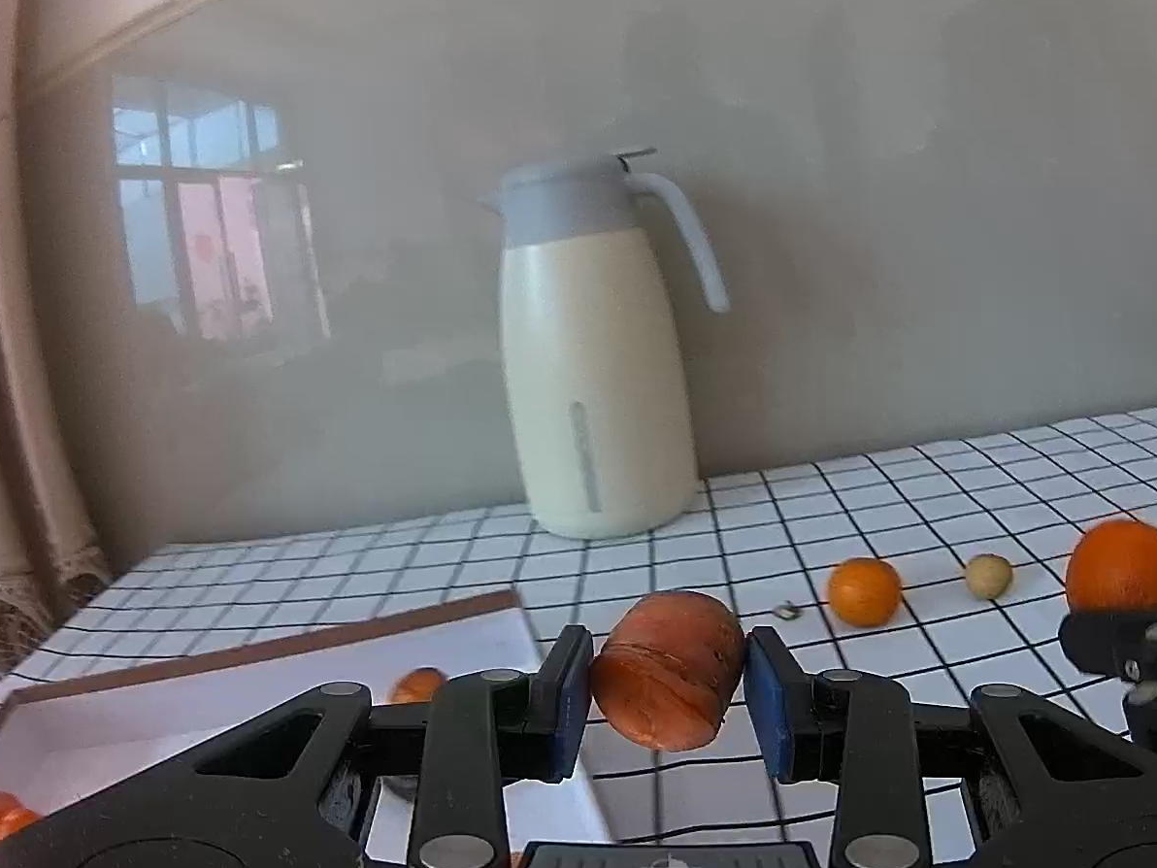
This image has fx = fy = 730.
If a scanner bar swept this photo starting at its right side, which would it pass over later, the grey lid or the small pale fruit at pixel (x=989, y=577)?
A: the small pale fruit B: the grey lid
=> B
In a pixel editor, which arrow, left or right, would you hold to drag a marker placed on the small pale fruit at pixel (x=989, y=577) over to the grey lid?
A: left B: right
=> A
If the lens is focused on the wrinkled reddish-orange fruit at pixel (x=669, y=666), should I tell the photographer to turn the focus nearer or farther to sharpen the grey lid?
A: farther B: nearer
=> A
At a constant speed, which of the small pale fruit at pixel (x=989, y=577) or the wrinkled reddish-orange fruit at pixel (x=669, y=666) would the camera reach sooner if heading straight for it?
A: the small pale fruit B: the wrinkled reddish-orange fruit
=> B
